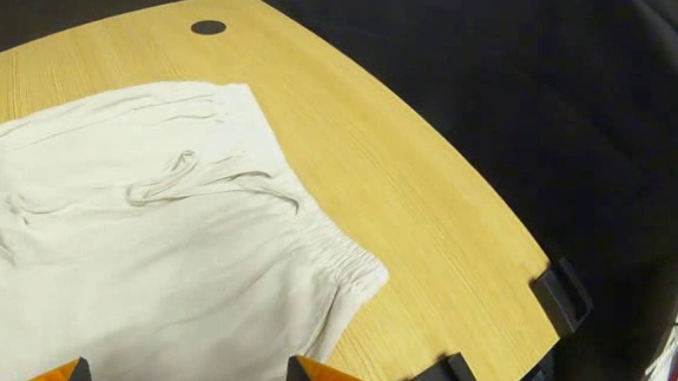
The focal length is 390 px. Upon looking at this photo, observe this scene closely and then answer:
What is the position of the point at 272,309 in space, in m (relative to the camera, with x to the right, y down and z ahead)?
(-0.041, 0.093, 0.247)

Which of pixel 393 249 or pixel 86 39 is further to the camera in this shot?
pixel 86 39

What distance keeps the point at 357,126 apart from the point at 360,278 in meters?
0.21

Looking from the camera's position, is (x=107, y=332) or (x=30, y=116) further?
(x=30, y=116)

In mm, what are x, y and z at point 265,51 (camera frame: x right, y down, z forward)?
(-87, -219, 488)

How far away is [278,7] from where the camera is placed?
688 mm

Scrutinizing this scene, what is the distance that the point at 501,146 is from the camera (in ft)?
2.96

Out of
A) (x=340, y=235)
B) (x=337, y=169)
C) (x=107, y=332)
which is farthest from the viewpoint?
(x=337, y=169)

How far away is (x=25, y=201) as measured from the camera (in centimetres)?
23.4

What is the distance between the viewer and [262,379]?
0.21 meters

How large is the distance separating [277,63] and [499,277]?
38.9 centimetres

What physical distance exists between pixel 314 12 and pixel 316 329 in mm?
694

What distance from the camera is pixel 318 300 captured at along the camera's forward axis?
26.2 cm

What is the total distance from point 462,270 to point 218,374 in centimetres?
23.6

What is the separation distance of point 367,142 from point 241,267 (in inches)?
8.48

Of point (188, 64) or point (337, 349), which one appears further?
point (188, 64)

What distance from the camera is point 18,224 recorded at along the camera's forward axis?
0.22 meters

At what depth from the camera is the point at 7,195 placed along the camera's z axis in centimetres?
22.7

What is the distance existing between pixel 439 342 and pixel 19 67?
610mm

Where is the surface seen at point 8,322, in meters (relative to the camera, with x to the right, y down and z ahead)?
(-0.216, 0.108, 0.168)

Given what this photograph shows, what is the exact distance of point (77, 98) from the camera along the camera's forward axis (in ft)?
1.10

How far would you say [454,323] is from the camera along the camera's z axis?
0.981 ft

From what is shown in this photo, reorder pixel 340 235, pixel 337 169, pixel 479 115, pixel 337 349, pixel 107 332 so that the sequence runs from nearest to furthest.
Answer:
pixel 107 332 → pixel 337 349 → pixel 340 235 → pixel 337 169 → pixel 479 115
